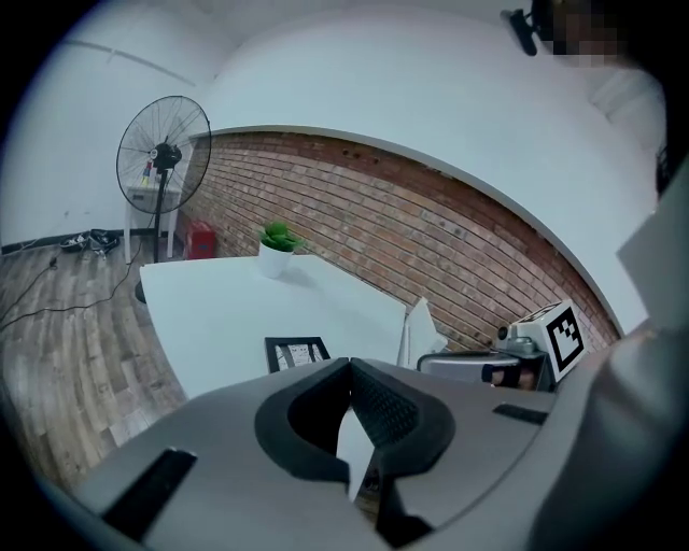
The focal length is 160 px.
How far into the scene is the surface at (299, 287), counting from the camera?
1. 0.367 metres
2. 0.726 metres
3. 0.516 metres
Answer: 3
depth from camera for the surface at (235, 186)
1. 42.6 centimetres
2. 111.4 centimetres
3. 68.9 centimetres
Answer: 2
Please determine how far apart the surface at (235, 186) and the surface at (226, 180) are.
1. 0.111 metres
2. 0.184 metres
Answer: 2
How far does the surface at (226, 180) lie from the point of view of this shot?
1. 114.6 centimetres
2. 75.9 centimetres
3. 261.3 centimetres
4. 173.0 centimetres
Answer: 1
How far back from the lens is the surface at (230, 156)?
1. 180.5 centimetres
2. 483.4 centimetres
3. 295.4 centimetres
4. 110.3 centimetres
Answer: 4
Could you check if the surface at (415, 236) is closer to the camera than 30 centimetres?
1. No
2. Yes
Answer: 1
